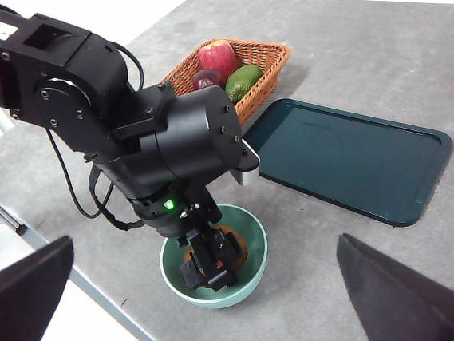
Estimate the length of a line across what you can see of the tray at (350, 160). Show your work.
True size ≈ 26.7 cm
Opposite edges: (257, 119), (435, 186)
Size in the image = √((435 - 257)² + (186 - 119)²) = 190 px
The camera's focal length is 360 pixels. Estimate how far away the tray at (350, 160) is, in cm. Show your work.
Distance from the camera = focal length × true size / size in the image = 360 × 26.7 / 190 = 50.6 cm
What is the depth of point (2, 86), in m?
0.231
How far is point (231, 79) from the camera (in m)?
0.605
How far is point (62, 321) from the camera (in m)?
0.441
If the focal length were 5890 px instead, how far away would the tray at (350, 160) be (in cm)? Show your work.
Distance from the camera = focal length × true size / size in the image = 5890 × 26.7 / 190 = 827.7 cm
